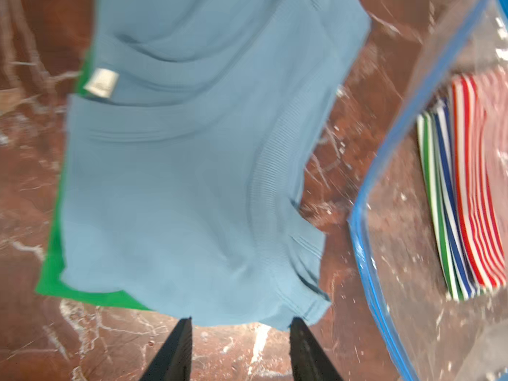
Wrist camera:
what depth is the bag located at column 468, row 340 at
28.8 cm
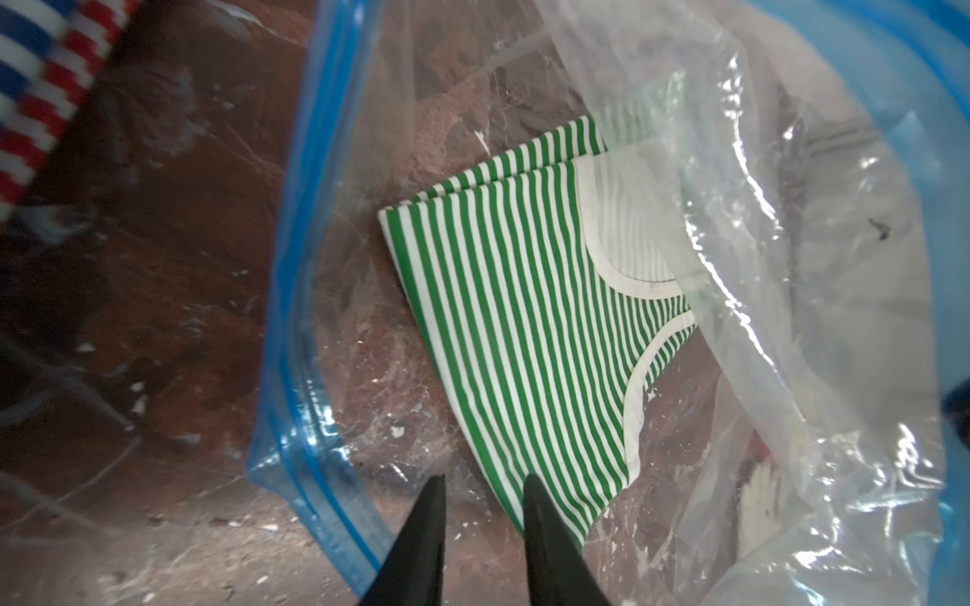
what depth is the green-striped garment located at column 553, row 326 at
19.4 cm
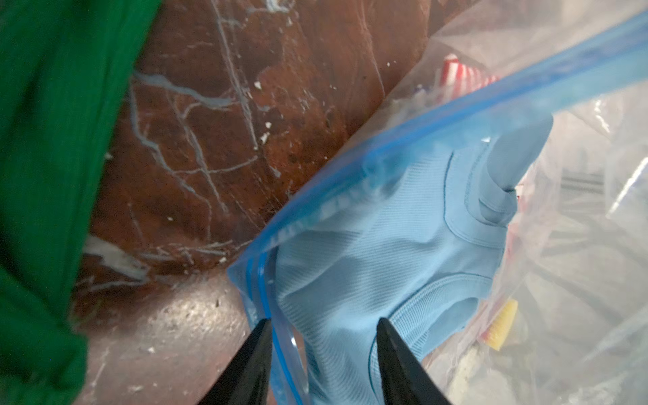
what depth is the green cloth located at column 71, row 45 at
5.9 cm
